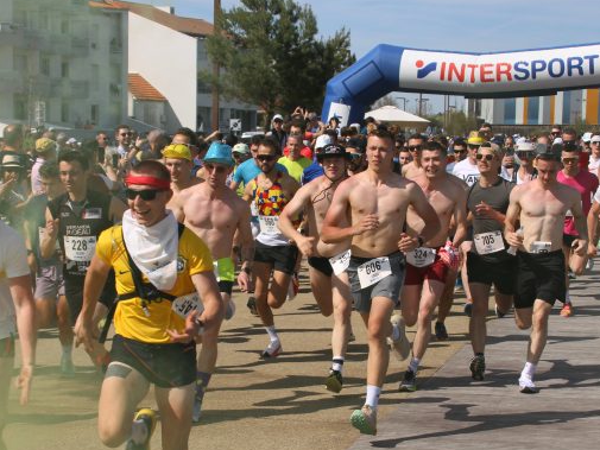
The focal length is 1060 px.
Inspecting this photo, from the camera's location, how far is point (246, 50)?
32655mm

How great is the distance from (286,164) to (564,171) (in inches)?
127

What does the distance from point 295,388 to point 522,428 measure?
1997 millimetres

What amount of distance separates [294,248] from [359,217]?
2492 mm

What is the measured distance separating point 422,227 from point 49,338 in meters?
4.37

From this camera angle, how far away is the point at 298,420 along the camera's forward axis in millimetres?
7466

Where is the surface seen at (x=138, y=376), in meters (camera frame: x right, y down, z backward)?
(-0.76, 0.72, -4.98)

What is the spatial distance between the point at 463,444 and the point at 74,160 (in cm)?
355

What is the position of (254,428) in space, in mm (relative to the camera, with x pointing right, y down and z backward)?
(-307, 1383, -7200)

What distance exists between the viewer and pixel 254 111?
4953 cm

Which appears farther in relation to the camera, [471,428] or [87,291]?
[471,428]

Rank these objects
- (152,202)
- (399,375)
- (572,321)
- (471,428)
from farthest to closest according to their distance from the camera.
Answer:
(572,321)
(399,375)
(471,428)
(152,202)

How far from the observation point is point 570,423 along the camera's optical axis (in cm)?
750

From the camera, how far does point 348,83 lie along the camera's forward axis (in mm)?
22433

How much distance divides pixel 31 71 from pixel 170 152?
2331 mm

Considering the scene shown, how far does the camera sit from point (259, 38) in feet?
116

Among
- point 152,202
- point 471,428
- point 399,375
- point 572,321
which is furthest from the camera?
point 572,321

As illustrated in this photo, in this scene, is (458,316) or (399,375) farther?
(458,316)

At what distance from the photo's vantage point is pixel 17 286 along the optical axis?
5.26 m

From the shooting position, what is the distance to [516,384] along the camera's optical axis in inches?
348

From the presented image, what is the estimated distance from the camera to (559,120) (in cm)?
7196

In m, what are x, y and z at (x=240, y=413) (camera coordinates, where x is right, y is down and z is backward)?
(-0.43, 1.36, -7.63)

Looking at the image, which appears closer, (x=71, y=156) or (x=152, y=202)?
(x=152, y=202)
